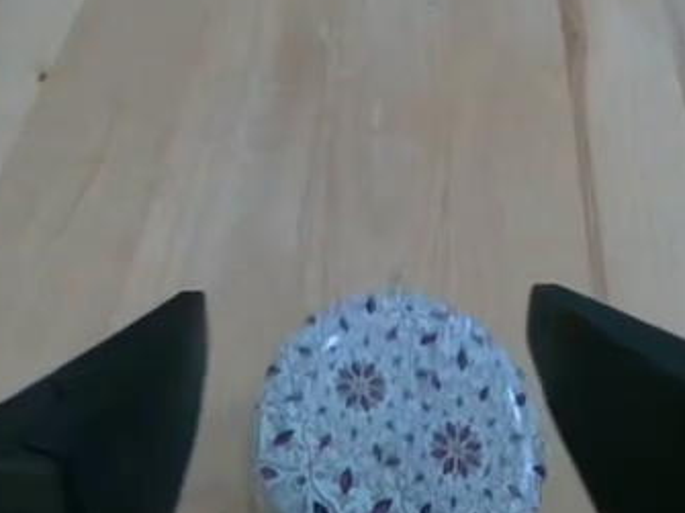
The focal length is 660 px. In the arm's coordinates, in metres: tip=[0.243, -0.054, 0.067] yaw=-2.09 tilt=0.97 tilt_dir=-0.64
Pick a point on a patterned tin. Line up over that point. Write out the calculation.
Patterned tin: at (397, 426)
Going straight down, the gripper lands at: (321, 384)
Gap right in the image ≈ 0.016 m
Gap up in the image ≈ -0.008 m
Image right, in the arm's axes = (cos(yaw), sin(yaw)) = (cos(-2.09), sin(-2.09)) = (-0.496, -0.868)
Image up, in the arm's axes = (-sin(yaw), cos(yaw)) = (0.868, -0.496)
Move = gap right × image right + gap up × image up = 0.016 × (-0.496, -0.868) + (-0.008) × (0.868, -0.496) = (-0.015, -0.010) m
Goal = tip + move = (0.243, -0.054) + (-0.015, -0.010) = (0.228, -0.064) m
Distance to move = √((-0.015)² + (-0.010)²) = 0.018 m
Already lined up (within 0.02 m)? 0.018 < 0.02, so yes
